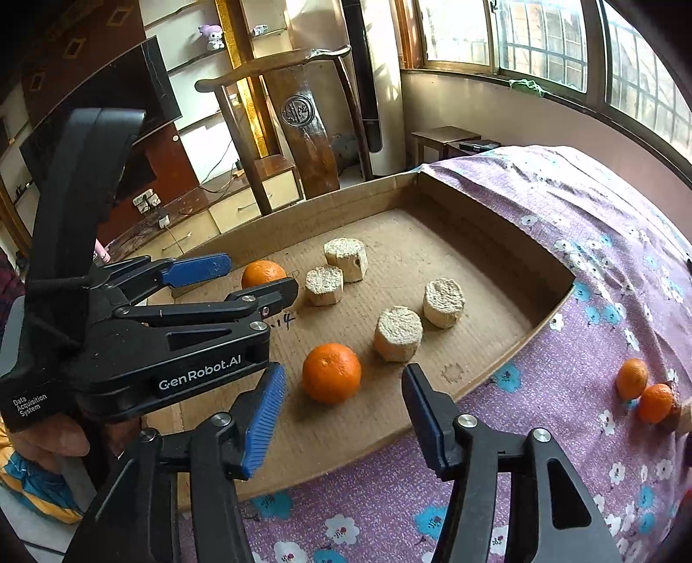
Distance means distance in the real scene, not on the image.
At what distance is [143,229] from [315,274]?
1889 millimetres

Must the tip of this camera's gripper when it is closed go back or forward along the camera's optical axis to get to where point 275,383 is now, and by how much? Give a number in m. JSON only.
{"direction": "back", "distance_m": 0.026}

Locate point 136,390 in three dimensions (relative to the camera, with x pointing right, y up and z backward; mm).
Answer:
(-66, -29, -63)

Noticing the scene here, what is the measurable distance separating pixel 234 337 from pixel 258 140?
6.536 ft

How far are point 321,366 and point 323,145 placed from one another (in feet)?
2.38

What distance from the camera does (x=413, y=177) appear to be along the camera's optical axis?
0.877 feet

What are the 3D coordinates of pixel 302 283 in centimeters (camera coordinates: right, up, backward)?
(-3.3, 1.3, -21.7)

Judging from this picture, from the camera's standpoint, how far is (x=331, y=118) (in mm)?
1649

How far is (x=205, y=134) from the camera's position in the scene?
1.42 meters

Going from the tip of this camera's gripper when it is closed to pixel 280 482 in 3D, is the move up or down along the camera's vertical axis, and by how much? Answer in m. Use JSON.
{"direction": "down", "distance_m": 0.069}

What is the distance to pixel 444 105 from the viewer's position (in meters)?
1.30

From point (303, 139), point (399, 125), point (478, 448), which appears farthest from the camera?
point (399, 125)

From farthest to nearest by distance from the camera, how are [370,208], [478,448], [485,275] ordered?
[370,208] → [485,275] → [478,448]

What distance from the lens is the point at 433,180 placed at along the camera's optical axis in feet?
0.83

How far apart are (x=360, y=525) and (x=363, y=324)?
0.435 ft

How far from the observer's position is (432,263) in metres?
0.22

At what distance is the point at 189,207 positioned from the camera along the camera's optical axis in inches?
56.32

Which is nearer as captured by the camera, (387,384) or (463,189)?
(387,384)

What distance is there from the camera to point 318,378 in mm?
137

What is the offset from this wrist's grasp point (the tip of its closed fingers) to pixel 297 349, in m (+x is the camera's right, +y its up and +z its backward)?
(-0.032, 0.002, -0.048)

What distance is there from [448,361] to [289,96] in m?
0.75

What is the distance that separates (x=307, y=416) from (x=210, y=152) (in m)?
2.02

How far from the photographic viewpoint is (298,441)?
0.14 m

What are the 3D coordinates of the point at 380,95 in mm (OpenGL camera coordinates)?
(247, 1315, -1337)

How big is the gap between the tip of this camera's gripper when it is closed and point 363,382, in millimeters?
34

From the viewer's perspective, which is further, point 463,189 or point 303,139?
point 303,139
